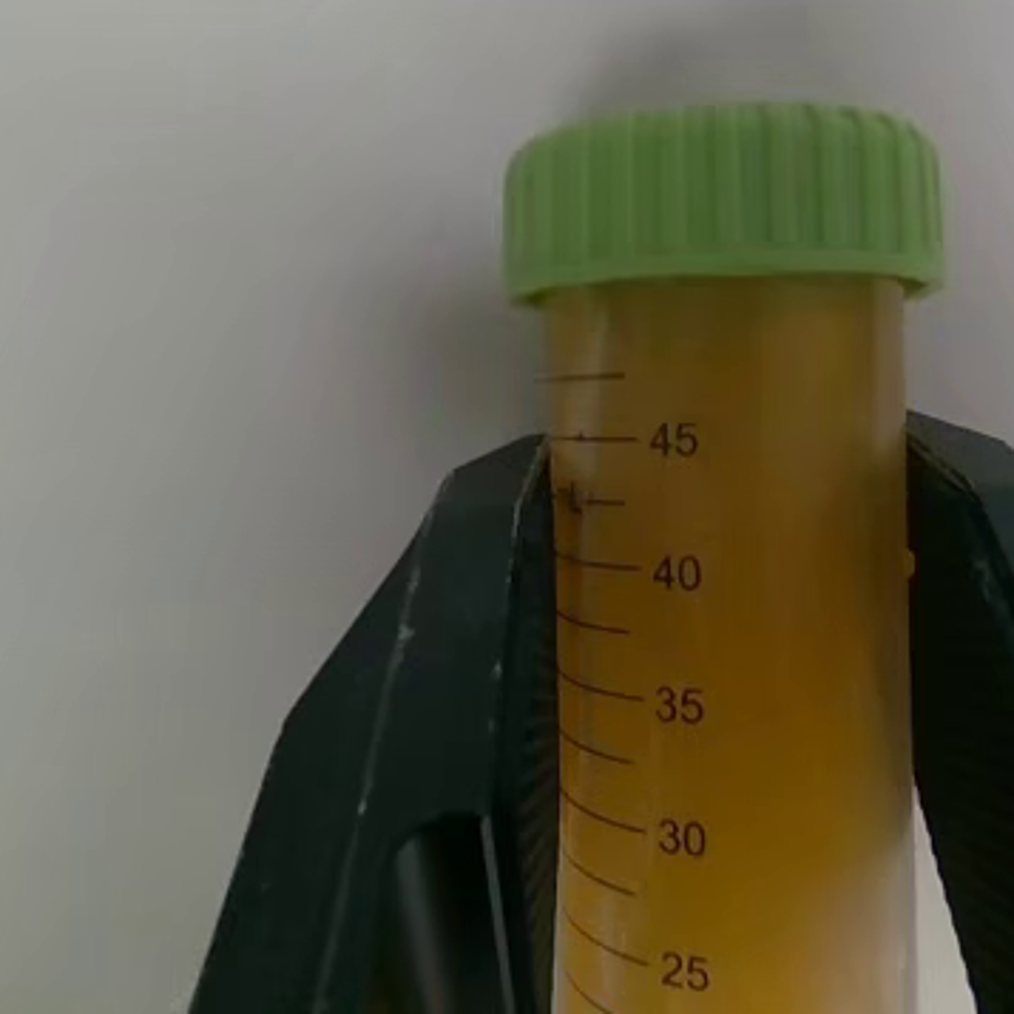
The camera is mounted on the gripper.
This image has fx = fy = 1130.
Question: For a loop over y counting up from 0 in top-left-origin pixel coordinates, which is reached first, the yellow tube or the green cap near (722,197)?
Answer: the green cap

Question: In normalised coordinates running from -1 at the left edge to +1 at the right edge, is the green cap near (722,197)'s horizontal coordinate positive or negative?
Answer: positive

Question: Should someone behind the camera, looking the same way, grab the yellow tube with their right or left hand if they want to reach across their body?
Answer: left

